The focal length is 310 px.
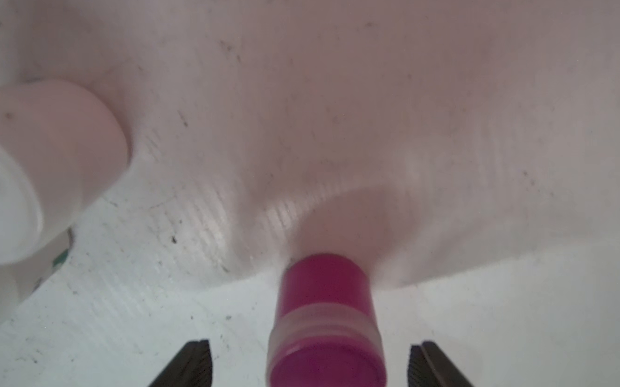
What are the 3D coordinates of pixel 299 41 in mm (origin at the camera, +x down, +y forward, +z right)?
(-37, 80, -3)

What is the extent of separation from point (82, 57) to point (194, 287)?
76 mm

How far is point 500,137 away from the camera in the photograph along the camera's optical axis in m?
0.089

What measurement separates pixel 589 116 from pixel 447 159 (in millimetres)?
40

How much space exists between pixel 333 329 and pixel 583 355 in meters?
0.119

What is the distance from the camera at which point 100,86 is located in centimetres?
8.7

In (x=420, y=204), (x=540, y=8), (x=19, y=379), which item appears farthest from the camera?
(x=19, y=379)

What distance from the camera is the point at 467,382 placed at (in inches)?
2.99

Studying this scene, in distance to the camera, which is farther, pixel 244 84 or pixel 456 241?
pixel 456 241

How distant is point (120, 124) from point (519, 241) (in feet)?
0.431

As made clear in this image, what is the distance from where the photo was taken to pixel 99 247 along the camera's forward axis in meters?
0.111

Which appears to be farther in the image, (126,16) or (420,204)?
(420,204)

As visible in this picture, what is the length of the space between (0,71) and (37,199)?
4.7 cm

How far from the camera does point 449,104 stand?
0.282ft

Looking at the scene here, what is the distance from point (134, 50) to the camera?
0.270 feet

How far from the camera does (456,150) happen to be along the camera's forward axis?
9.2 cm

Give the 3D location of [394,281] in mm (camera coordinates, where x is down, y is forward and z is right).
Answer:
(30, 114, 31)

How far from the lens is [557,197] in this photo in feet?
0.319

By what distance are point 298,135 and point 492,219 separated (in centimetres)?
6.9

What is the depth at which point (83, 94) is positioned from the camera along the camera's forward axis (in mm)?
83

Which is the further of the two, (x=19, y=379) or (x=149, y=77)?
(x=19, y=379)

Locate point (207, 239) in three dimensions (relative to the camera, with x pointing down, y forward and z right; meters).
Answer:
(0.014, 0.108, -0.035)

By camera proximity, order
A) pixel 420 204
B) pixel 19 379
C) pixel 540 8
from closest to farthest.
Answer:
pixel 540 8
pixel 420 204
pixel 19 379
